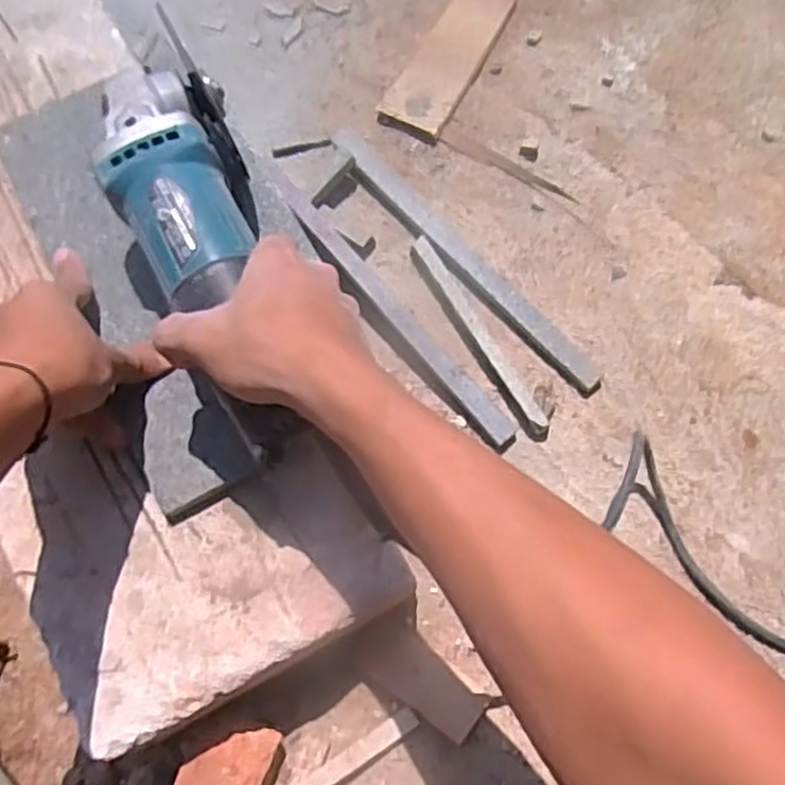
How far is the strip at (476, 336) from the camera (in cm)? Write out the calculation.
Opposite edges: (414, 239), (546, 434)
Physical size ≈ 18.1 cm
Apparent size = √((546 - 414)² + (434 - 239)²) = 235 px
Focal length ≈ 740 px
Depth = focal length × physical size / apparent size = 740 × 18.1 / 235 = 57.0 cm
